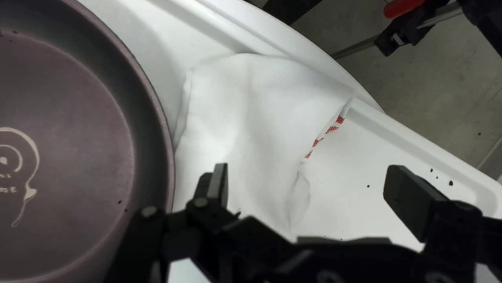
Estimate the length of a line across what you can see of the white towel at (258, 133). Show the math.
True span: about 16.0 cm
Edges: (239, 211), (277, 57)
Span in the image = sqrt((277 - 239)^2 + (211 - 57)^2) = 159 px
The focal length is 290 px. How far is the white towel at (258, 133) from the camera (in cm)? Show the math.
Depth = focal length * true span / span in the image = 290 * 16.0 / 159 = 29.2 cm
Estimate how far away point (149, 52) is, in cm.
28.9
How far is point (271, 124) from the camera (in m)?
0.286
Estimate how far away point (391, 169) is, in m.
0.154
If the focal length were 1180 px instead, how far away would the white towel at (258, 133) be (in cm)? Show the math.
Depth = focal length * true span / span in the image = 1180 * 16.0 / 159 = 118.7 cm
